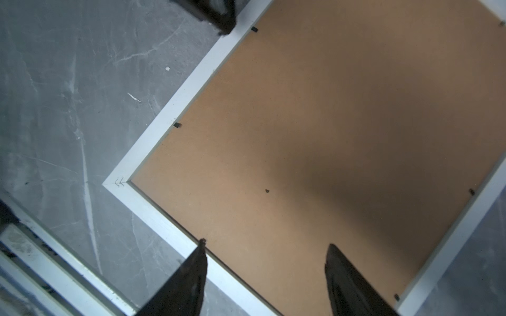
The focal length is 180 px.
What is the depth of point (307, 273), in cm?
19.4
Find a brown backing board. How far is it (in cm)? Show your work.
Location: (350, 112)
Edges: (240, 45), (455, 217)
Size in pixels = sqrt((455 - 240)^2 + (217 - 45)^2) = 275 px
True size: about 31.2 cm
Distance from the camera = focal length * true size / size in pixels = 180 * 31.2 / 275 = 20.4 cm
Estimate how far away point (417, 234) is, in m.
0.202
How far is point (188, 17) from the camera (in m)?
0.215
